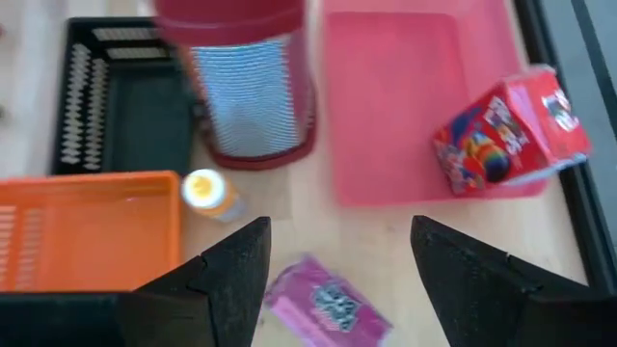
How far from the tips of my gripper is the pink pouch? A rough figure will do. Don't use digits. ten centimetres
How far do I shift left or right to line up with the small yellow bottle? A rough figure will do. Don't use digits. eight centimetres left
The small yellow bottle — how far ahead of the fingertips along the approach axis? A rough figure will do. Don't use digits. eleven centimetres
